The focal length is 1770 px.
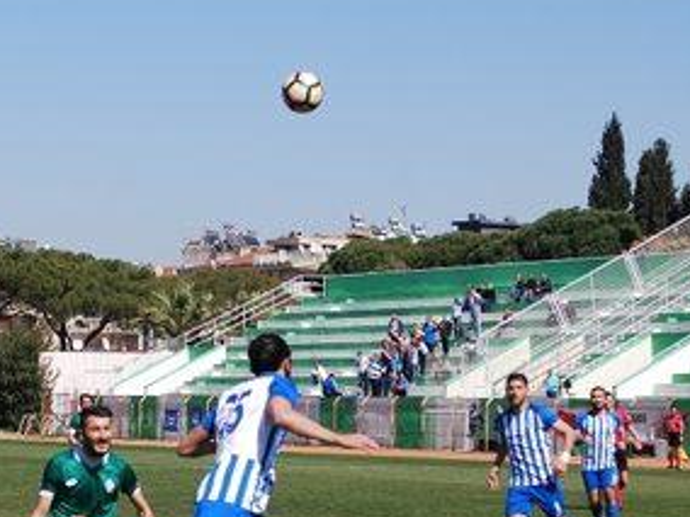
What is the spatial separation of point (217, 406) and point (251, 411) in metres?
0.26

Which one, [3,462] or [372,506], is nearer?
[372,506]

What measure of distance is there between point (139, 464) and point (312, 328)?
32.6 metres

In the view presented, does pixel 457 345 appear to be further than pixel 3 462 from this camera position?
Yes

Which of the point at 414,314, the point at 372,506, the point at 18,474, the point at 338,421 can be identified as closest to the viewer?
the point at 372,506

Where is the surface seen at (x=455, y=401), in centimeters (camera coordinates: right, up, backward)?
(361, -469, -5790)

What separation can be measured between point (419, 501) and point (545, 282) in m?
40.1

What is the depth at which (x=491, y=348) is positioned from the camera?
63.9 m

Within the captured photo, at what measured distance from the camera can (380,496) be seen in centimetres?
3326

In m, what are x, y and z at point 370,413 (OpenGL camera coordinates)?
(0.89, -5.41, -61.46)

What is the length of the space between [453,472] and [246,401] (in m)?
34.4

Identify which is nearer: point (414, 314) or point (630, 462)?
point (630, 462)

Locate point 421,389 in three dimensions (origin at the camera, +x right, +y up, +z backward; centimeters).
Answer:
(280, -482, -6490)

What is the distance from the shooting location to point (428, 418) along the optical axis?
5899 centimetres

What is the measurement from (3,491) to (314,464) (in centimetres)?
1664

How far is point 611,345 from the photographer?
199ft

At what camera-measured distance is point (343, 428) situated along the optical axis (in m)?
61.4

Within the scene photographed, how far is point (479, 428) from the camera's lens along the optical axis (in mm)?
56749

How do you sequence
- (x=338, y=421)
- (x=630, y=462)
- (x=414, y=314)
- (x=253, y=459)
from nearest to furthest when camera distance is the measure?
1. (x=253, y=459)
2. (x=630, y=462)
3. (x=338, y=421)
4. (x=414, y=314)

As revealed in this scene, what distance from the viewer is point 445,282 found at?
77.8m

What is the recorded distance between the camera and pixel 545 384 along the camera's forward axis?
5893cm

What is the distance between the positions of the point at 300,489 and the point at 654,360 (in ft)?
85.0

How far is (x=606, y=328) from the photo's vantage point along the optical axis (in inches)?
2445
